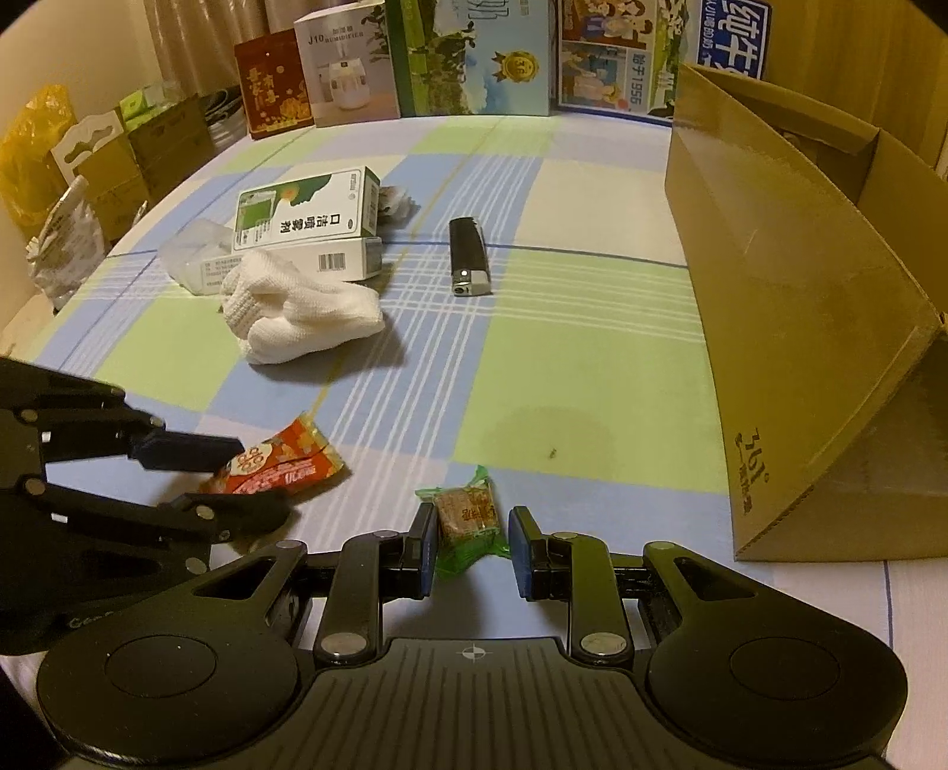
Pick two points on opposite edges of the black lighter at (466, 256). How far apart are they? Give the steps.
Real span: about 2.4 cm
Edges: (449, 258), (487, 255)
Span in pixels = sqrt((487 - 449)^2 + (258 - 255)^2) = 38 px
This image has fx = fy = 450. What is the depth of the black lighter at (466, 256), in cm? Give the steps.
Distance = focal length * real span / span in pixels = 450 * 2.4 / 38 = 28.4 cm
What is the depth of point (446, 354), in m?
0.24
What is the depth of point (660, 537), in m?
0.17
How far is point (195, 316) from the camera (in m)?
0.28
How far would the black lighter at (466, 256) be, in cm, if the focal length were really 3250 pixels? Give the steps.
Distance = focal length * real span / span in pixels = 3250 * 2.4 / 38 = 205.3 cm
